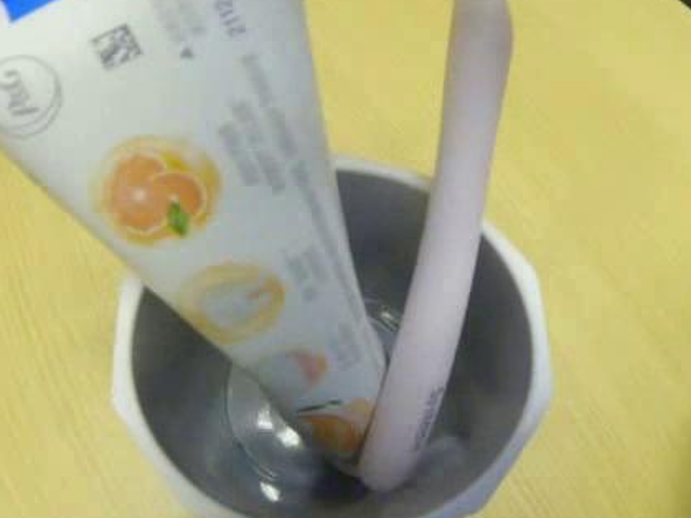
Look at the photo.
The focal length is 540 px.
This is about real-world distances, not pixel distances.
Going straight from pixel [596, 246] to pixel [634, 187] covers 2.3 inches.
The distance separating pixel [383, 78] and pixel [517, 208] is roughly 4.5 inches.
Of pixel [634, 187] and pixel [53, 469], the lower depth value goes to pixel [53, 469].
